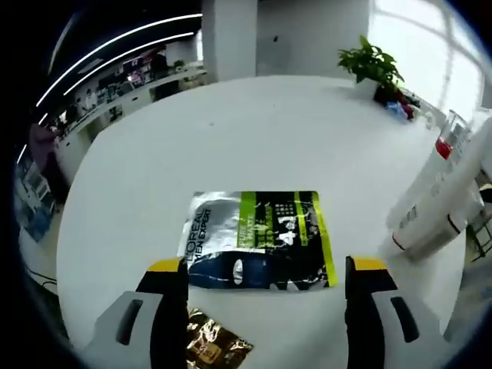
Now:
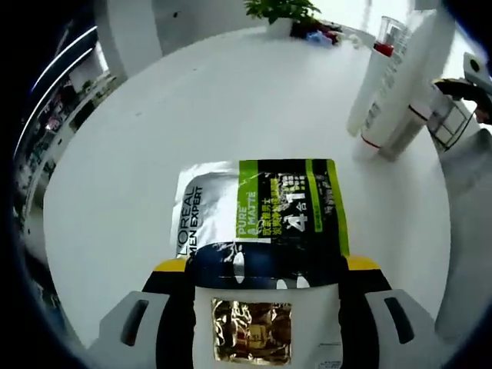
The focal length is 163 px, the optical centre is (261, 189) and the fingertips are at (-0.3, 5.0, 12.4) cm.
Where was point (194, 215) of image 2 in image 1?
[202, 230]
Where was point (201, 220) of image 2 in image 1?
[208, 234]
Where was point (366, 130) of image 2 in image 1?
[398, 229]
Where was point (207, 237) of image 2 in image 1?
[212, 247]
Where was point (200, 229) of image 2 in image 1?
[206, 241]
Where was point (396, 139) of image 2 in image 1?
[423, 245]
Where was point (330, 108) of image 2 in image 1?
[381, 191]
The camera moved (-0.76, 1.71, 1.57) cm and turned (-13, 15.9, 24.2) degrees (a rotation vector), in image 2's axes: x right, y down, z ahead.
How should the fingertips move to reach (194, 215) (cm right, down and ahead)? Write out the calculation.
Match in image 1: (202, 230)
Lens distortion: too large to triangulate
Depth by eye ≈ 13.8 cm
Right of the camera ≈ -6.1 cm
Down from the camera ≈ 2.4 cm
Offset = (right, down, depth) − fingertips = (-6.1, 2.4, 13.8) − (-0.3, 5.0, 12.4) = (-5.8, -2.6, 1.4) cm
Between the fingers? no
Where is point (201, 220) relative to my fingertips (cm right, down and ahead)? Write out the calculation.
Match in image 1: (208, 234)
Lens distortion: too large to triangulate
Depth by eye ≈ 13.7 cm
Right of the camera ≈ -5.3 cm
Down from the camera ≈ 2.7 cm
Offset = (right, down, depth) − fingertips = (-5.3, 2.7, 13.7) − (-0.3, 5.0, 12.4) = (-5.0, -2.3, 1.3) cm
Between the fingers? no
